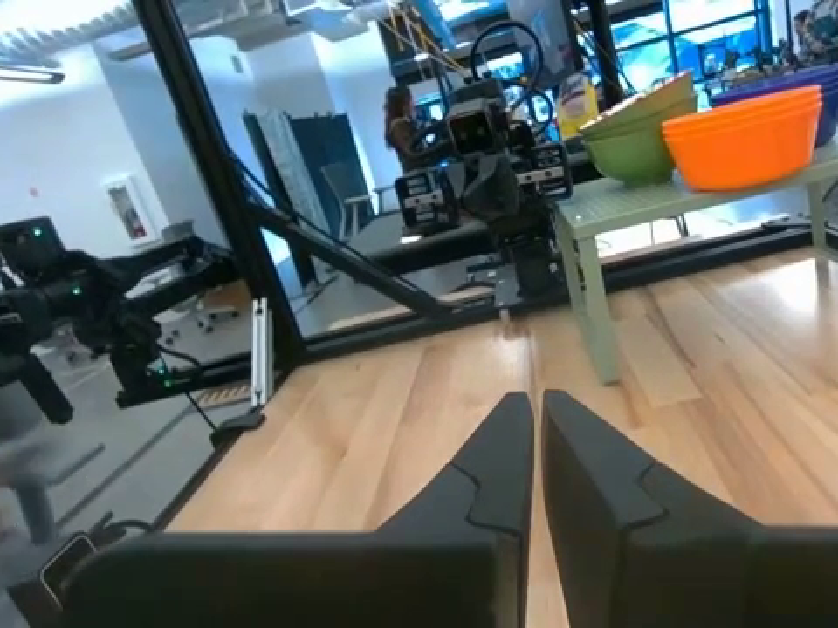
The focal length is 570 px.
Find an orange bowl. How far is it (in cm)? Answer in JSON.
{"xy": [742, 135], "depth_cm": 43.6}
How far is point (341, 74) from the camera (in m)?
4.175
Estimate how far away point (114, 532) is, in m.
0.444
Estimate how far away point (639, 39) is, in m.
3.947
